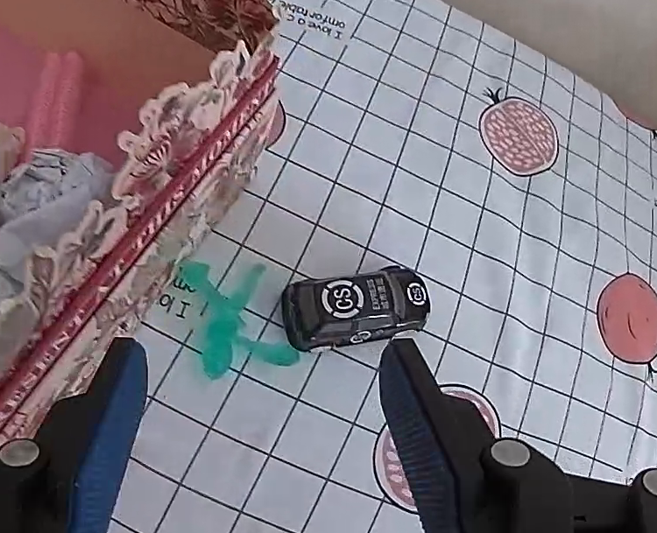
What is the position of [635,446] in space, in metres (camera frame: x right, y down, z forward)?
(0.192, 0.114, 0.281)

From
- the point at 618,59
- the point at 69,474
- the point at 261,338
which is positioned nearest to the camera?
the point at 69,474

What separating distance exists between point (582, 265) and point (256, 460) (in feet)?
0.755

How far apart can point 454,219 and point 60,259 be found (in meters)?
0.228

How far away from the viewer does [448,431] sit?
90mm

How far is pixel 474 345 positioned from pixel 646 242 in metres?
0.177

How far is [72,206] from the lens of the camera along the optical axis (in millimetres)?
159

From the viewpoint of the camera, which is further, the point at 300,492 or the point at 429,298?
the point at 429,298

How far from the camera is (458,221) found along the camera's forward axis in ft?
1.003

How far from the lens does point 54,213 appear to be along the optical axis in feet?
0.511

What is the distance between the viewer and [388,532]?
0.759 feet

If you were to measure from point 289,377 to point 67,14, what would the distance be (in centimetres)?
22.0

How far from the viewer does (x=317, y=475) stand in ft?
0.766

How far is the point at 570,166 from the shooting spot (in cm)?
35.1

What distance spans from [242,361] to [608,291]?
0.233 metres

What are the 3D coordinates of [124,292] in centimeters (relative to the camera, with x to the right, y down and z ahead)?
(-7.0, 1.0, 17.8)

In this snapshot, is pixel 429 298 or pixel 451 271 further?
pixel 451 271

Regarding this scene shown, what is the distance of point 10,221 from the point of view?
152 millimetres

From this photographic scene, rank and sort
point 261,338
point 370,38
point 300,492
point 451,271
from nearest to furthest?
point 300,492, point 261,338, point 451,271, point 370,38

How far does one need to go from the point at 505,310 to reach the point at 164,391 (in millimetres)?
185

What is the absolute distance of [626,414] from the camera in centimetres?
28.8

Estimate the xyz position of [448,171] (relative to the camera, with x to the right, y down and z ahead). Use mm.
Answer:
(73, -56, 317)

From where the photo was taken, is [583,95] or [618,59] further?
[618,59]
